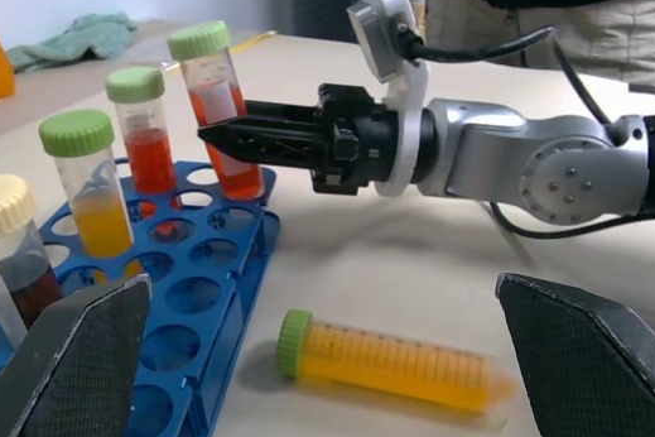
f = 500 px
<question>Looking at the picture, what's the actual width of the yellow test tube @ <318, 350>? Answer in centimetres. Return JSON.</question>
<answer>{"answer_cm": 2.6}</answer>
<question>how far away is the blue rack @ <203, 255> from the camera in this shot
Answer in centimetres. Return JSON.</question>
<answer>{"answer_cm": 28.0}</answer>
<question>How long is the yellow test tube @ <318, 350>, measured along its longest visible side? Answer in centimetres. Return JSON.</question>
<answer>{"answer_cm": 11.3}</answer>
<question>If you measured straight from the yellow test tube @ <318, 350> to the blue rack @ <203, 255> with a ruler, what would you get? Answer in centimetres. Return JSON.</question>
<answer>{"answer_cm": 8.6}</answer>
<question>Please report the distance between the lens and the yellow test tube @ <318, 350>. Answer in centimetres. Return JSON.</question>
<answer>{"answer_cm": 24.0}</answer>
